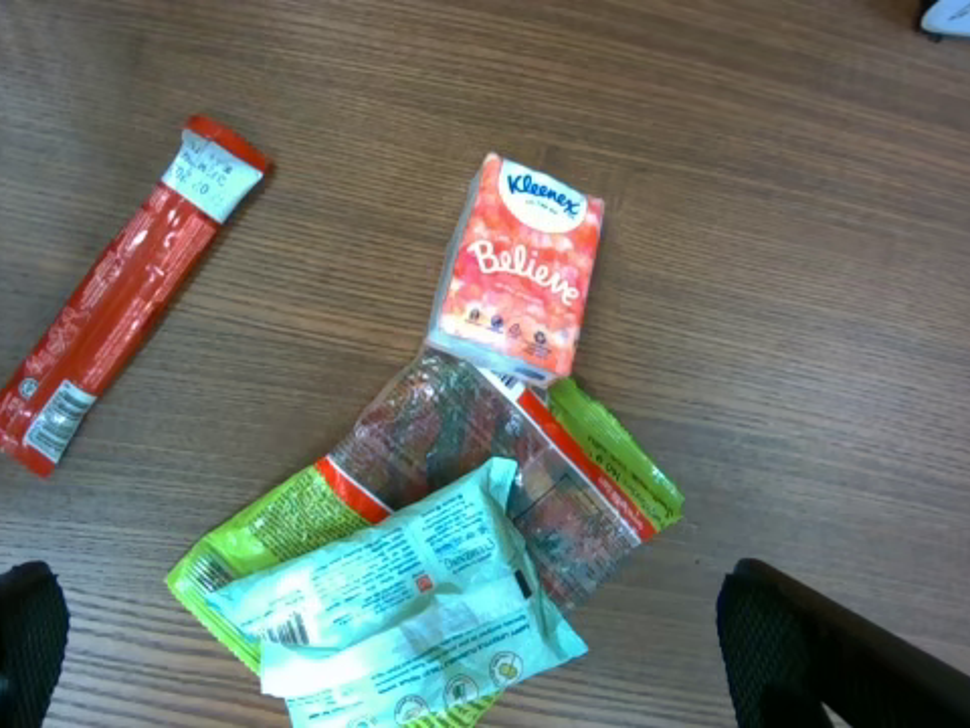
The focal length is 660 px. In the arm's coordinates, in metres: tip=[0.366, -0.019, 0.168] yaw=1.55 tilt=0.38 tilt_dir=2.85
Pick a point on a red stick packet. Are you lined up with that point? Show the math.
Red stick packet: at (27, 421)
Spot straight below the gripper: (348, 408)
Offset right in the picture ≈ -0.123 m
Offset up in the picture ≈ -0.003 m
Picture right, in the arm's axes = (cos(yaw), sin(yaw)) = (cos(1.55), sin(1.55)) = (0.021, 1.000)
Picture up, in the arm's axes = (-sin(yaw), cos(yaw)) = (-1.000, 0.021)
Move = offset right × picture right + offset up × picture up = -0.123 × (0.021, 1.000) + (-0.003) × (-1.000, 0.021) = (0.000, -0.123) m
Goal = tip + move = (0.366, -0.019) + (0.000, -0.123) = (0.366, -0.142) m
Length of the move = √(0.000² + (-0.123)²) = 0.123 m
Lined up (within 0.02 m)? 0.123 ≥ 0.02, so no
